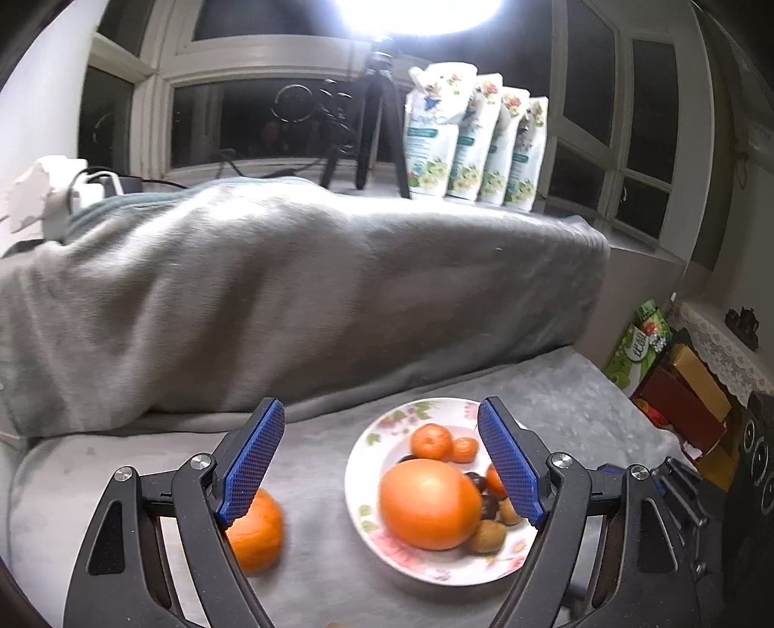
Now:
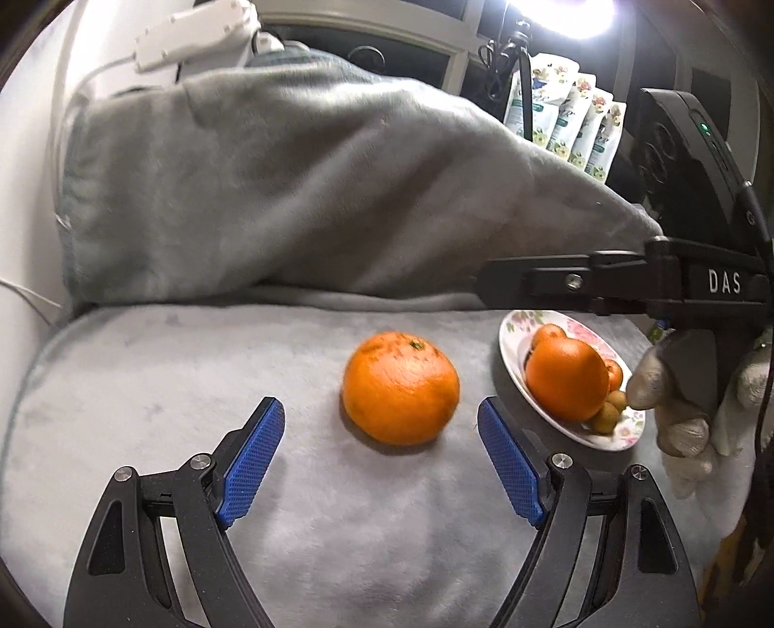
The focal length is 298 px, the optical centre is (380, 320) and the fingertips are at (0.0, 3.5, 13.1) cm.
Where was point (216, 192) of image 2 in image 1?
[81, 355]
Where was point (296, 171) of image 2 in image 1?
[123, 333]
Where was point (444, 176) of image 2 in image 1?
[262, 292]
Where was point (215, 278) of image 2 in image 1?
[107, 419]
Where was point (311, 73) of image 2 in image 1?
[100, 237]
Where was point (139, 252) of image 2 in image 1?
[55, 398]
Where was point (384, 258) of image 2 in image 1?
[236, 381]
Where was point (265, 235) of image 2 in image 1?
[121, 390]
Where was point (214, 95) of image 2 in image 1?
[49, 274]
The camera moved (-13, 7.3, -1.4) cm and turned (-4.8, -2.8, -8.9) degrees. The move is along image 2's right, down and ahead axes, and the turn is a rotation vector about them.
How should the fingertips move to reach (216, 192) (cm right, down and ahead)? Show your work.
Same point in image 1: (81, 355)
Lens distortion: too large to triangulate
Depth by eye ≈ 18.3 cm
Right of the camera ≈ -12.3 cm
Down from the camera ≈ -9.7 cm
Offset = (right, down, depth) - fingertips = (-12.3, -9.7, 18.3) - (0.0, 3.5, 13.1) = (-12.3, -13.2, 5.2) cm
Between the fingers? no
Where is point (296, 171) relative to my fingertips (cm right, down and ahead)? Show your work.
Same point in image 1: (123, 333)
Lens distortion: too large to triangulate
Depth by eye ≈ 19.0 cm
Right of the camera ≈ -6.1 cm
Down from the camera ≈ -10.8 cm
Offset = (right, down, depth) - fingertips = (-6.1, -10.8, 19.0) - (0.0, 3.5, 13.1) = (-6.1, -14.3, 5.9) cm
Between the fingers? no
